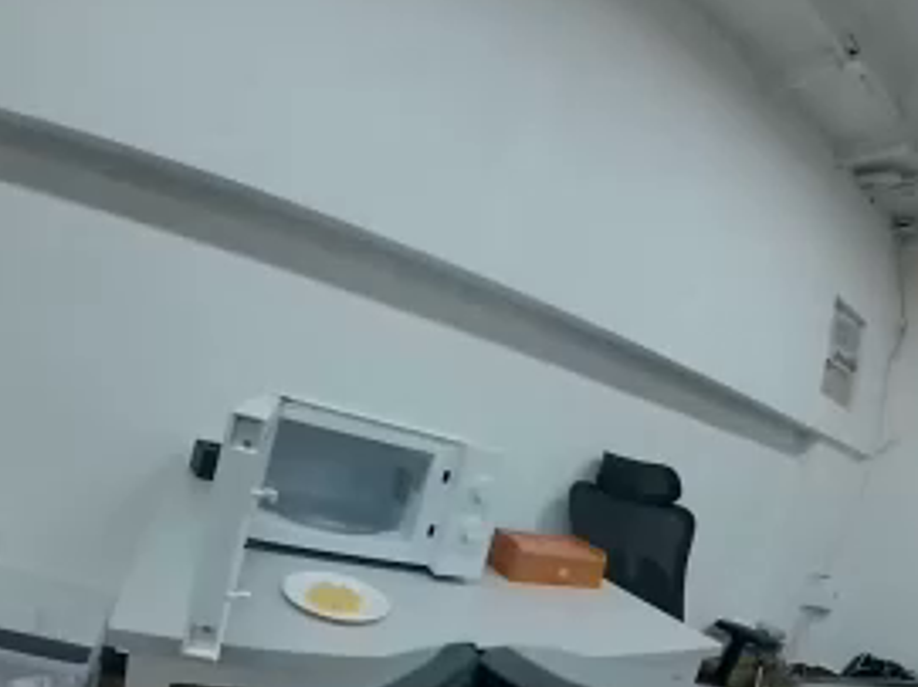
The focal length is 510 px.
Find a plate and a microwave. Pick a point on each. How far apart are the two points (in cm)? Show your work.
Plate: at (333, 597), depth ≈ 68.8 cm
Microwave: at (313, 475), depth ≈ 108.0 cm
Gap in the image plane ≈ 19.5 cm
Depth gap = 108.0 − 68.8 = 39.2 cm
Total distance = √(gap in the image plane² + depth gap²) = √(19.5² + 39.2²) = 43.8 cm
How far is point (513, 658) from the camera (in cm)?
10.1
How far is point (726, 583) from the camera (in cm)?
238.9
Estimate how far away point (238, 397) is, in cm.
139.4
